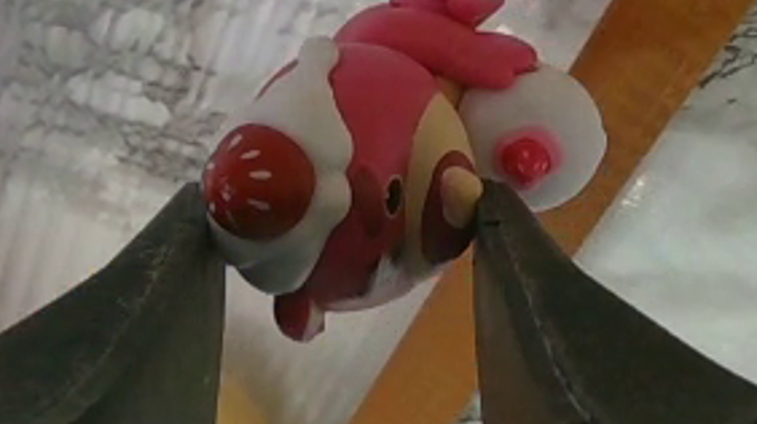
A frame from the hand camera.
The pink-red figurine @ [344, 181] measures 3.4cm across.
